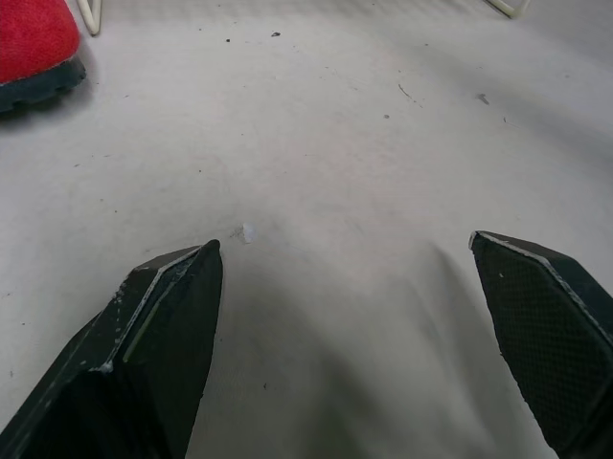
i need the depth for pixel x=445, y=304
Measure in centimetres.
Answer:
10.8 cm
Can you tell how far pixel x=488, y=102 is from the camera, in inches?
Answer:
6.8 in
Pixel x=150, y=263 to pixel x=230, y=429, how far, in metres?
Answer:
0.042 m
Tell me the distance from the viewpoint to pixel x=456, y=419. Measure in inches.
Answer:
3.6 in
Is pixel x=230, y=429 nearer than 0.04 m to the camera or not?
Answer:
no
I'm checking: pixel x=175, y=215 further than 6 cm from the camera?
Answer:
yes
